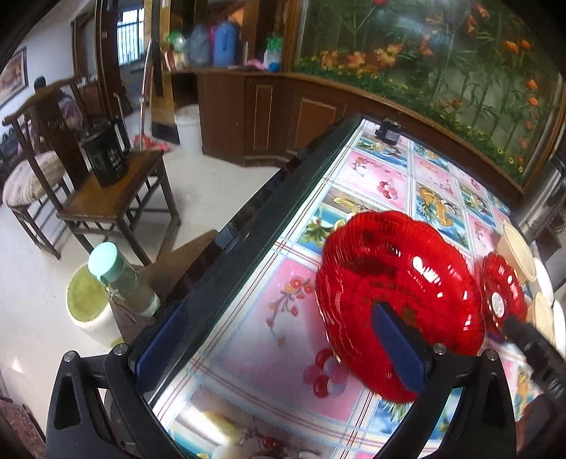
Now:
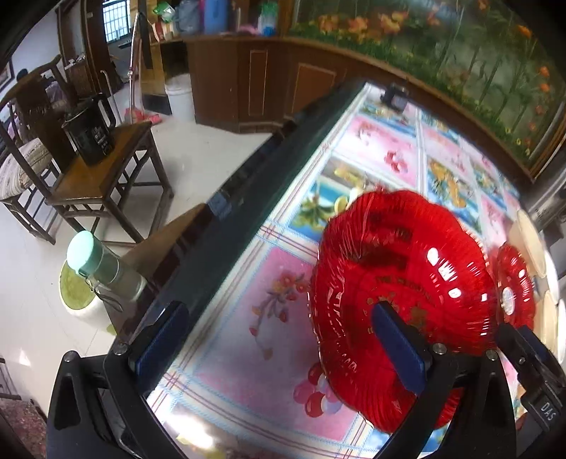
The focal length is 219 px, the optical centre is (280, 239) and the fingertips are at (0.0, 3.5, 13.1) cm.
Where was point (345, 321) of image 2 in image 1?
[344, 317]
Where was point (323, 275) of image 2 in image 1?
[325, 280]
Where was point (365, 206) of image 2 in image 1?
[357, 225]
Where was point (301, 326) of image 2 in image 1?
[310, 319]
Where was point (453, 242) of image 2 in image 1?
[436, 253]
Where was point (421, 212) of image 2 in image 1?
[406, 229]
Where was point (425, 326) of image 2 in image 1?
[415, 323]
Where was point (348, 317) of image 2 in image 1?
[348, 313]
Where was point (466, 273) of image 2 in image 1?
[450, 279]
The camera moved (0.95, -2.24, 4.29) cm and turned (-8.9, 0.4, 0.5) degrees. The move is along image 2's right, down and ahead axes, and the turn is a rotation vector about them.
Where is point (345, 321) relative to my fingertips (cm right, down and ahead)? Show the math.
Same point in image 1: (344, 317)
Lens distortion: small
With the camera's turn undone = (344, 317) rotated by (8.9, -0.4, -0.5) degrees = (340, 280)
Disparity in y = 280 − 321 = -41 px
Pixels from centre = 280 − 239 = 41 px
Depth = (focal length × move down − pixels from centre × move ahead) ÷ disparity = (219 × (-2.24) − 41 × 4.29) ÷ (-41) = (-490.56 − 175.89) ÷ (-41) = -666.45 ÷ (-41) = 16.3 cm
Right of the camera ≈ 5.3 cm
Down from the camera ≈ 6.7 cm
Offset = (right, down, depth) − fingertips = (5.3, 6.7, 16.3) − (0.0, 3.5, 13.1) = (5.3, 3.2, 3.2) cm
Between the fingers? no
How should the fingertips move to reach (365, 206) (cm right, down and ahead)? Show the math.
Same point in image 1: (357, 225)
Lens distortion: small
With the camera's turn undone = (357, 225) rotated by (8.9, -0.4, -0.5) degrees = (357, 190)
Disparity in y = 190 − 206 = -16 px
Pixels from centre = 190 − 239 = -49 px
Depth = (focal length × move down − pixels from centre × move ahead) ÷ disparity = (219 × (-2.24) − (-49) × 4.29) ÷ (-16) = (-490.56 − (-210.21)) ÷ (-16) = -280.35 ÷ (-16) = 17.5 cm
Right of the camera ≈ 7.3 cm
Down from the camera ≈ -2.8 cm
Offset = (right, down, depth) − fingertips = (7.3, -2.8, 17.5) − (0.0, 3.5, 13.1) = (7.3, -6.3, 4.4) cm
Between the fingers? no
